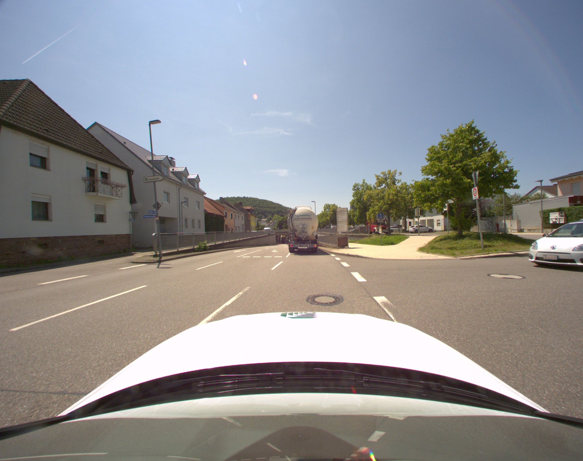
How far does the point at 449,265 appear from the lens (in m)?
8.37

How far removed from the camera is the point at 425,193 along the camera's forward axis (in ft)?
51.3

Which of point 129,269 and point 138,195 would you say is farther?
point 138,195

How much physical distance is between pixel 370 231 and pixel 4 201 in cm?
3677

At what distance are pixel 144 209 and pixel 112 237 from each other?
5996mm

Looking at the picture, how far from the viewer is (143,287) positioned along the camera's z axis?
6255 mm

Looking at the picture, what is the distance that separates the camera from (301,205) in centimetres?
1778

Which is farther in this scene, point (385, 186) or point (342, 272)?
point (385, 186)

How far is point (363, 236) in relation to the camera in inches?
1237

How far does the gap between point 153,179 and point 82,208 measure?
5.99 metres

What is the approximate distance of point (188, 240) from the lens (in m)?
17.9

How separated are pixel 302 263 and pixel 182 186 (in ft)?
79.5

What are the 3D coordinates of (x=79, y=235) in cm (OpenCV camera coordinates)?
(-1411, 38, 1426)

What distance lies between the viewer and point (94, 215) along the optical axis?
50.9ft

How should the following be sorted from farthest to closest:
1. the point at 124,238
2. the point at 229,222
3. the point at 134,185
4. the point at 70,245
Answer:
the point at 229,222, the point at 134,185, the point at 124,238, the point at 70,245

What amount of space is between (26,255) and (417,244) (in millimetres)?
24719

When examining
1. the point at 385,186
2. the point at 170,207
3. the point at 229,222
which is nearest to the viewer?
the point at 170,207

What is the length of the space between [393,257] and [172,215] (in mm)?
24638

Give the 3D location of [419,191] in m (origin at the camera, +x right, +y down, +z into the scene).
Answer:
(8.86, -2.63, 15.55)

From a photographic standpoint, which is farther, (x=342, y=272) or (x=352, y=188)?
(x=352, y=188)

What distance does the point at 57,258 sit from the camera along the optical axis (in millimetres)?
12865

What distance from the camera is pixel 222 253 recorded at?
1938 centimetres

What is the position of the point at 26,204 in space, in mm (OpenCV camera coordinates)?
(-14042, -1277, 11404)
